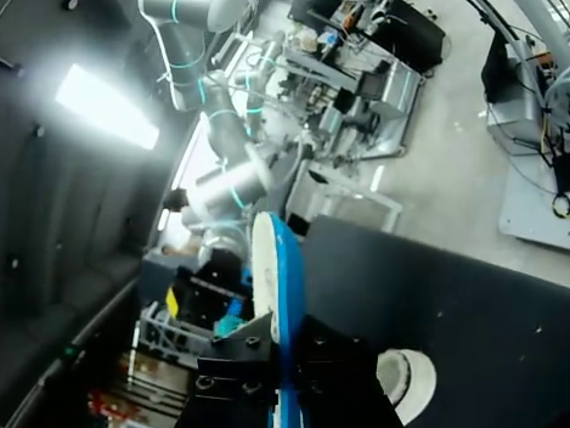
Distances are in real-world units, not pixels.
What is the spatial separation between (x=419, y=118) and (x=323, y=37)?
1188 millimetres

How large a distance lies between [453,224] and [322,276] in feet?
2.835

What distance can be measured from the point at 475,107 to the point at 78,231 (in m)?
4.549

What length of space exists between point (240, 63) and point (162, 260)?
4.747 metres

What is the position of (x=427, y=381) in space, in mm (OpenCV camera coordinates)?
(148, 171, 195)

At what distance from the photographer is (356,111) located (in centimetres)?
213.6

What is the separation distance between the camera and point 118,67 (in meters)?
2.316

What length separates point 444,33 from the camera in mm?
1436

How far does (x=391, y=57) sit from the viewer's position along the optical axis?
1671 millimetres

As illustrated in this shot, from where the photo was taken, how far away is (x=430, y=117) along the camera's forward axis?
146.0 cm

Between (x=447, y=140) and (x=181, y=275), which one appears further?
(x=447, y=140)

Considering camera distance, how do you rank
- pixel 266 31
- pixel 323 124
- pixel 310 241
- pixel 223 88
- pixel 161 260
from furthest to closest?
pixel 266 31, pixel 323 124, pixel 161 260, pixel 310 241, pixel 223 88

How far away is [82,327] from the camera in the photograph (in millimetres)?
2709

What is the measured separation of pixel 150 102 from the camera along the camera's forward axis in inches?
146.35

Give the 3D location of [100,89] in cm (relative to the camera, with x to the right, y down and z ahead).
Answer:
(-150.0, -103.5, 151.3)

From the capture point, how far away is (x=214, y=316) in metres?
0.381

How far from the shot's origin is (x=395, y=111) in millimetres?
1672

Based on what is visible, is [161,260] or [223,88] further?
[161,260]

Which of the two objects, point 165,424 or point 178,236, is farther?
point 178,236

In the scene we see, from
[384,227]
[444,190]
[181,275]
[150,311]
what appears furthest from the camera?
[150,311]

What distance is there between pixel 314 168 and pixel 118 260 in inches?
193.77

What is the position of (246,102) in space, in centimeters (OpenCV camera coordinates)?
(-23.1, -66.7, 143.0)

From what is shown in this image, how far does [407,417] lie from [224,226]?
1.493 feet
